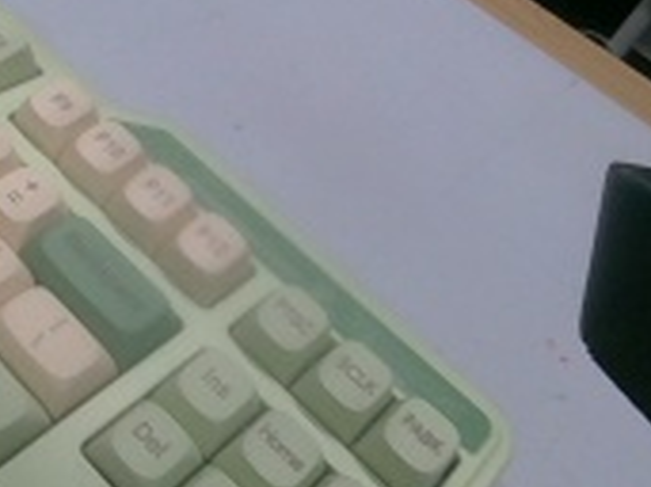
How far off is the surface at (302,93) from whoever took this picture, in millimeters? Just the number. 325
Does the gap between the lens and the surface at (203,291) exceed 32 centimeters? No
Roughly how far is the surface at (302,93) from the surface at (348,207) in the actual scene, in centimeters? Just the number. 6.0
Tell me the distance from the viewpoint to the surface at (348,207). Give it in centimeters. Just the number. 29.2
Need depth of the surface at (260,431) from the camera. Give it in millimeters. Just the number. 175
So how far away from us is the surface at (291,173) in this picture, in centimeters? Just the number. 29.1
